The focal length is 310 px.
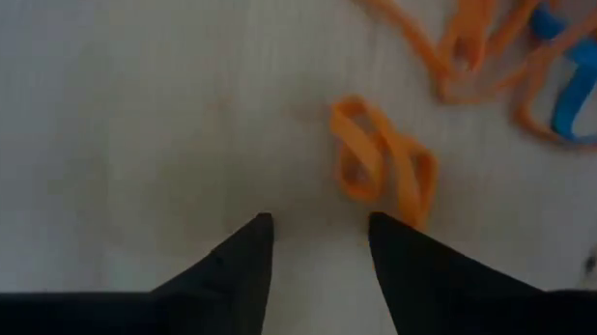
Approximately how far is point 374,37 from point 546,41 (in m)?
0.055

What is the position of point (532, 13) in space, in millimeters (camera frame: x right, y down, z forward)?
(74, -48, 98)

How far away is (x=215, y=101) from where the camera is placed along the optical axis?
10.4 cm

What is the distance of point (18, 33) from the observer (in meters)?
0.100

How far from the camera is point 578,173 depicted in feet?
0.356

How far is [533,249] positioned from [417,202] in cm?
5.0

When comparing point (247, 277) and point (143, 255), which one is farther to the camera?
point (143, 255)

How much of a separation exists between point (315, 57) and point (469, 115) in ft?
0.181

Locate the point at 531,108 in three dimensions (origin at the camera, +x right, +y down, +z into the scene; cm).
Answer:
(7.9, -2.0, 10.5)

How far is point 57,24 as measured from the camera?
0.099 metres

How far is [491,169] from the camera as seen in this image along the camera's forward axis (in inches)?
4.24

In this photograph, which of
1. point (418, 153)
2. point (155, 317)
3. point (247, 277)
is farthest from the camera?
point (418, 153)

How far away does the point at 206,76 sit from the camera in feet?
0.336

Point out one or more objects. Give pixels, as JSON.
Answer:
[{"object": "twisted orange band", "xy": [383, 167]}]

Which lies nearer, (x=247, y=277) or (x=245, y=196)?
(x=247, y=277)

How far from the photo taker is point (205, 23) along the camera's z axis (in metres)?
0.100

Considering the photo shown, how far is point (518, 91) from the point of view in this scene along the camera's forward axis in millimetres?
104

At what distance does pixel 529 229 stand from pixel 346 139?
7.5cm
